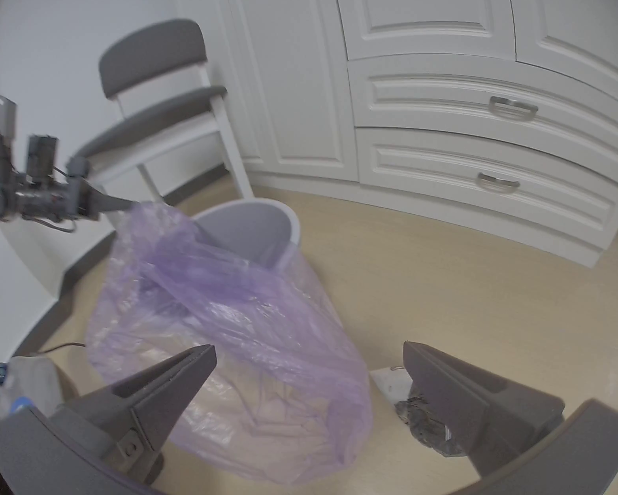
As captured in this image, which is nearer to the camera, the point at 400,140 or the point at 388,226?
the point at 400,140

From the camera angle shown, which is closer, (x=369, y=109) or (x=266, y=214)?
(x=266, y=214)

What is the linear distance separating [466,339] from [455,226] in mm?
355

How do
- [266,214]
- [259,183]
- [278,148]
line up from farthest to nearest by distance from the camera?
[259,183], [278,148], [266,214]

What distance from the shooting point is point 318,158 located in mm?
686

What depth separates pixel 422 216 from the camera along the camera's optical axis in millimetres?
588

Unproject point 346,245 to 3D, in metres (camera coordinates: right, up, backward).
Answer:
(0.103, 0.006, -0.556)

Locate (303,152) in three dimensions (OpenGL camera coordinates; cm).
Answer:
(-1.8, 34.6, -70.3)

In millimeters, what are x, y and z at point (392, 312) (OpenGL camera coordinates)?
(164, -128, -378)

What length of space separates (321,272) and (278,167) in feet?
1.779

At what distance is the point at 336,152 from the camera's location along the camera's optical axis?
62.7 cm

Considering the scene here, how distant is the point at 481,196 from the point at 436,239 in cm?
16.8

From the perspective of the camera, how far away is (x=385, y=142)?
20.11 inches

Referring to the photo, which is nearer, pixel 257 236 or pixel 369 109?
pixel 257 236

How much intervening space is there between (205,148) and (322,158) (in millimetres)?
878

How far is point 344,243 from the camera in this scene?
56.3 centimetres

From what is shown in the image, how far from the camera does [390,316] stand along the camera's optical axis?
0.372 m

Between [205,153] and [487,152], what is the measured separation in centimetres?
136.5

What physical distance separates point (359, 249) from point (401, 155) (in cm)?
28.5

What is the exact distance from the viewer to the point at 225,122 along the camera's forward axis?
386 millimetres

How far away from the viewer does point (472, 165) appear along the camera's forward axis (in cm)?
40.3

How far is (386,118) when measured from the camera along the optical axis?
0.462m

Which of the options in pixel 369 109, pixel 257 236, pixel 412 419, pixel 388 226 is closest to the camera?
pixel 412 419
